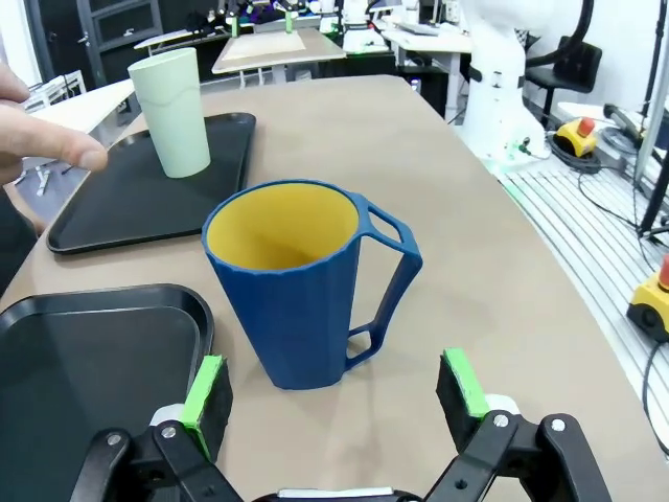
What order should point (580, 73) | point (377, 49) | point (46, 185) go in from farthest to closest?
point (46, 185), point (580, 73), point (377, 49)

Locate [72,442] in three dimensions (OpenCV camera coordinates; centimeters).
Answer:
(-17.8, 12.6, 19.1)

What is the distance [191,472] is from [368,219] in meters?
0.131

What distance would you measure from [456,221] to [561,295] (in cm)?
12.9

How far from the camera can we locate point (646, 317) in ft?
1.247

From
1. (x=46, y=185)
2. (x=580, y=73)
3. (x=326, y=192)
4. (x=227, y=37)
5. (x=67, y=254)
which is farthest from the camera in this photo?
(x=227, y=37)

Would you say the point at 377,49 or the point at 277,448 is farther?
the point at 377,49

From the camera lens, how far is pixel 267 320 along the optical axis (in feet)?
0.573

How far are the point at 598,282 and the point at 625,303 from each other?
0.178ft

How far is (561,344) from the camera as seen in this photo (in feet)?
0.795

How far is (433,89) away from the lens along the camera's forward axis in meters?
2.356

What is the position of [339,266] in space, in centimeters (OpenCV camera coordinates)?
(0.2, 0.4, 16.2)

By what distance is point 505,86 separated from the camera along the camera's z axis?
628 millimetres

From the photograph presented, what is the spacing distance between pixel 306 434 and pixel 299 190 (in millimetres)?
143

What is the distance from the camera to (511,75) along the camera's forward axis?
61.6cm

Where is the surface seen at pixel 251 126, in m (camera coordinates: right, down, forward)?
(-0.130, -0.206, 0.562)

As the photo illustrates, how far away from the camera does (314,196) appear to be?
207 millimetres

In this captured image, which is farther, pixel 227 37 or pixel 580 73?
pixel 227 37

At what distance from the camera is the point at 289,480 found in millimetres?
188

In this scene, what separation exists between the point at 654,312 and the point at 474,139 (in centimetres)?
49.6

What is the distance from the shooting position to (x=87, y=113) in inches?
34.90

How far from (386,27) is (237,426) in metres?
2.293
